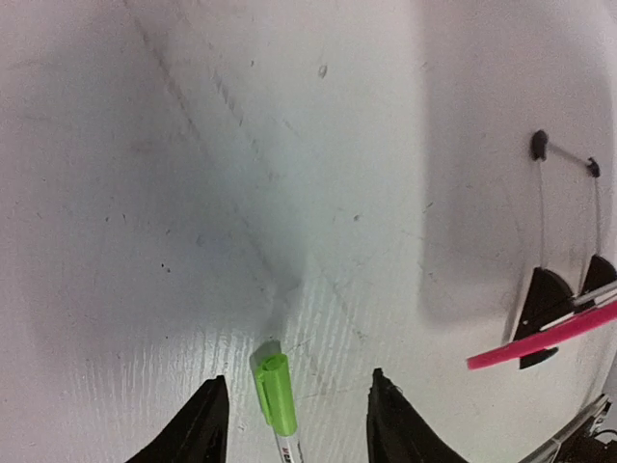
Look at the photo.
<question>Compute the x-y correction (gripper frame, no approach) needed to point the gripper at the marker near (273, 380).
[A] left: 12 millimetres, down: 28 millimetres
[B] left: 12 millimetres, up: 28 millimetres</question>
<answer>A</answer>
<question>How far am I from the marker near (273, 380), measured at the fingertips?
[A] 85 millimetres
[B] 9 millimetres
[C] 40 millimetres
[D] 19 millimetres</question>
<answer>C</answer>
